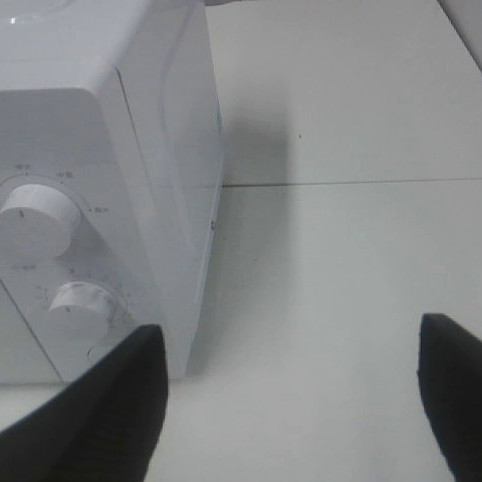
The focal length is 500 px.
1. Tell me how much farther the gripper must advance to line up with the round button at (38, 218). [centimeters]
13.0 cm ahead.
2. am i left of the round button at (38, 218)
No
